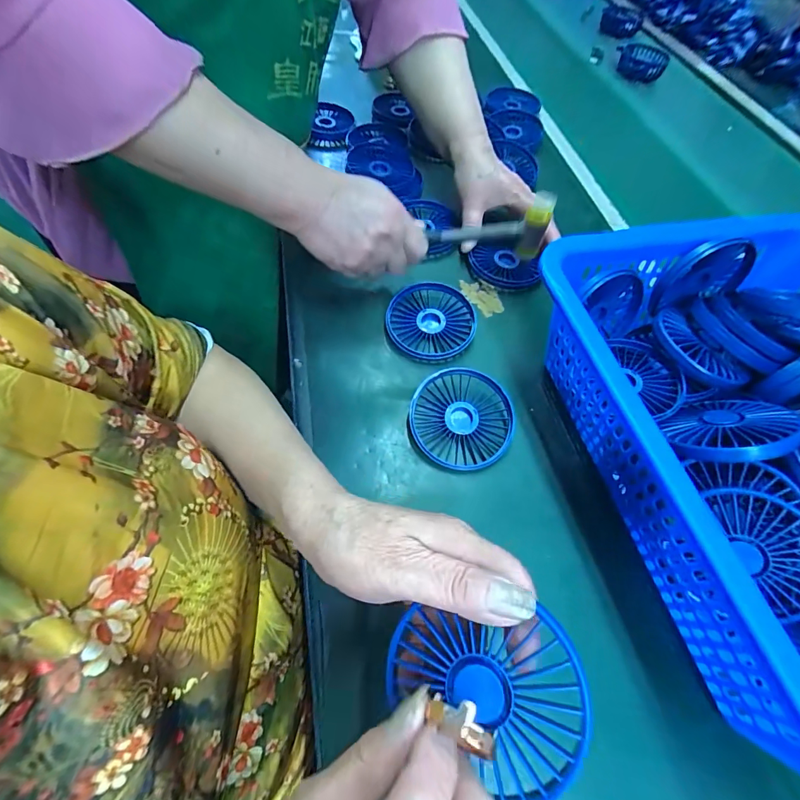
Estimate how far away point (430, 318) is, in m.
0.40
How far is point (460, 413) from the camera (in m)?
0.34
